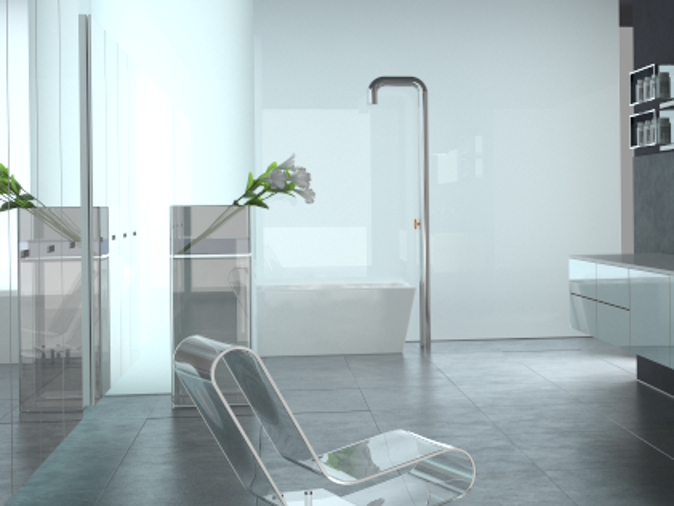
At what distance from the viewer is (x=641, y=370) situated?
1152cm

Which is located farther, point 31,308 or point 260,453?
point 260,453

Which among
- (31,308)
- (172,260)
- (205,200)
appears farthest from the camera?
(205,200)

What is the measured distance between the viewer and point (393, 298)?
14223 millimetres

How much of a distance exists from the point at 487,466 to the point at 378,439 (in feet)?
3.68

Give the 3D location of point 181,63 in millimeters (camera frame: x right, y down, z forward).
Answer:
(-1218, -1507, 11431)

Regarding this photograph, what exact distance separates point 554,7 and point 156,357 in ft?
21.3

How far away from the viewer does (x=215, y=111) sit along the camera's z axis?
37.6 feet

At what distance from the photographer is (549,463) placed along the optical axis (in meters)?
8.01

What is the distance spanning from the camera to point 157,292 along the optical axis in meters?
11.5

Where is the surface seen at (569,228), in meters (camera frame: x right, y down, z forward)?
(2.56, -0.27, 15.48)

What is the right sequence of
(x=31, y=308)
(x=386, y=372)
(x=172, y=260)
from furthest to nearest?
1. (x=386, y=372)
2. (x=172, y=260)
3. (x=31, y=308)

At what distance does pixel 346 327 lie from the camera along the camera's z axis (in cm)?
1421

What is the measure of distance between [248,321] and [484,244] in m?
5.26

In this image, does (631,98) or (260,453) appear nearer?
(260,453)

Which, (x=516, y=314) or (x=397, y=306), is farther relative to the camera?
(x=516, y=314)

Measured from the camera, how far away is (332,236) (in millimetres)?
15366

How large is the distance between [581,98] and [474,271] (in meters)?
2.25

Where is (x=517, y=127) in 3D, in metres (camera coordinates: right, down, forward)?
(1.98, -1.38, 15.41)

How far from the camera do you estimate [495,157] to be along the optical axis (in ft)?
50.6

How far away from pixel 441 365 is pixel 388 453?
20.8ft

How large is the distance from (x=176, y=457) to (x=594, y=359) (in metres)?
5.78

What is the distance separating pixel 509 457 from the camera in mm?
8252
